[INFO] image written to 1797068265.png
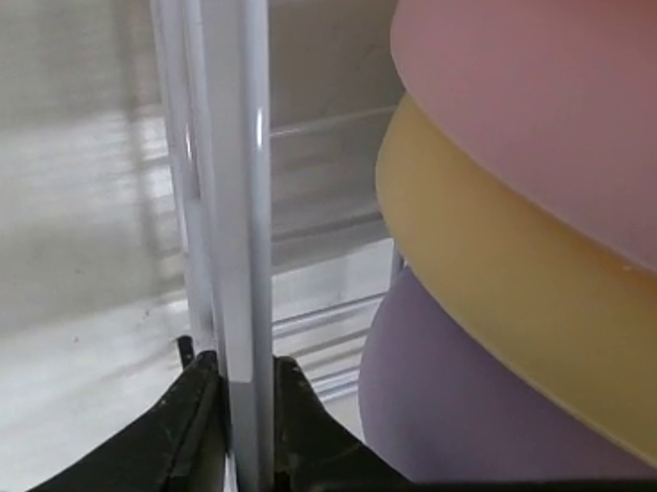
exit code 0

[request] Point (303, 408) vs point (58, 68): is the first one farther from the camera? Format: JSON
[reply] {"value": false}
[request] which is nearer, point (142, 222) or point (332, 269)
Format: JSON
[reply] {"value": "point (142, 222)"}
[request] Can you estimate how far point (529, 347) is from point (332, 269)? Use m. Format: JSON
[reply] {"value_m": 0.137}
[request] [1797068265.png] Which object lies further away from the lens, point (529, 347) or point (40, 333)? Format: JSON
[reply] {"value": "point (40, 333)"}
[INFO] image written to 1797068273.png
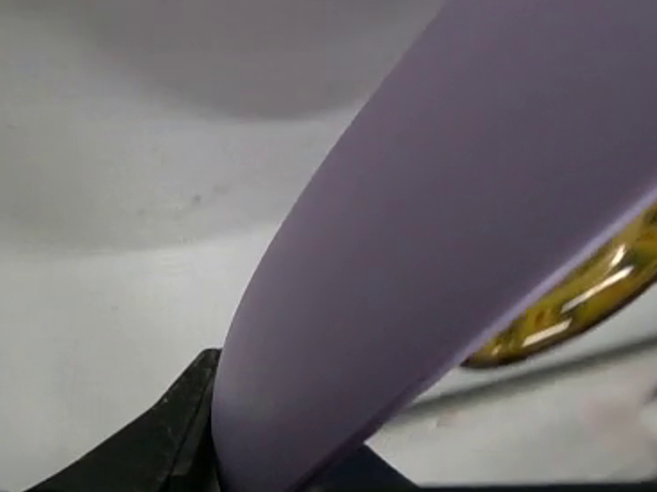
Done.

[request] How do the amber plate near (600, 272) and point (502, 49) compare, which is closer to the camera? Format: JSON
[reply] {"value": "point (502, 49)"}
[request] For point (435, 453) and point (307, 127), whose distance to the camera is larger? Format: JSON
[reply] {"value": "point (435, 453)"}
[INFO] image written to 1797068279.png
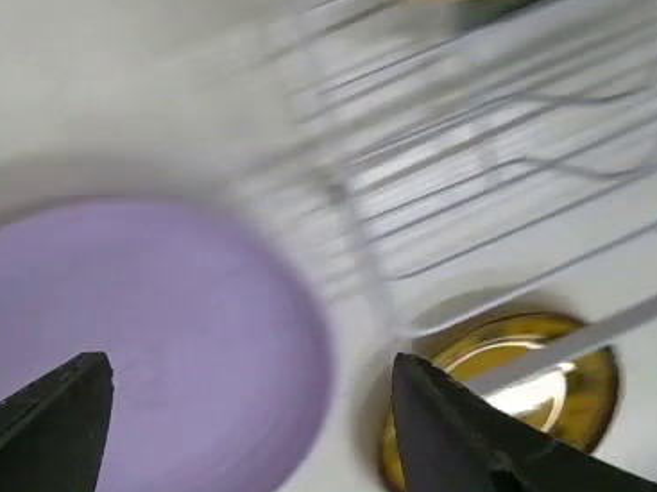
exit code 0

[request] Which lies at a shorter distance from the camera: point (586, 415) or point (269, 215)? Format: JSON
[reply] {"value": "point (269, 215)"}
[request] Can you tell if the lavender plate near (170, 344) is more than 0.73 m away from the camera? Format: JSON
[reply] {"value": false}
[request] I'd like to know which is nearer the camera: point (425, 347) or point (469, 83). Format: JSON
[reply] {"value": "point (469, 83)"}
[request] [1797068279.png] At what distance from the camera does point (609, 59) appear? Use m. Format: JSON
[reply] {"value_m": 0.330}
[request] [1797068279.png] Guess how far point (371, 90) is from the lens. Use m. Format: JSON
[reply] {"value_m": 0.302}
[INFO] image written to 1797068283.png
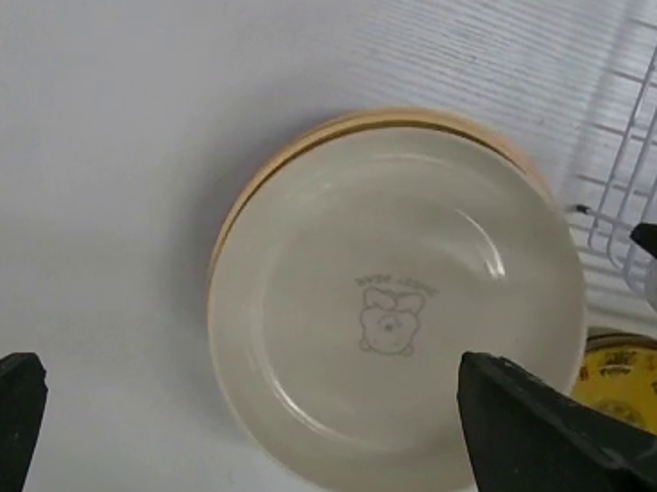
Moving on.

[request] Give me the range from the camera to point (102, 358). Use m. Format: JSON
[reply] {"value_m": 0.411}
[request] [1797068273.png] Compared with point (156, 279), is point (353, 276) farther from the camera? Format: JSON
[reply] {"value": false}
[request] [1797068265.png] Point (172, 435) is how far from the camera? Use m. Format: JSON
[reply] {"value_m": 0.093}
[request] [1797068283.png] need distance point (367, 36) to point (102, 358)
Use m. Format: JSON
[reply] {"value_m": 0.244}
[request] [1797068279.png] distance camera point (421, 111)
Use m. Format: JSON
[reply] {"value_m": 0.313}
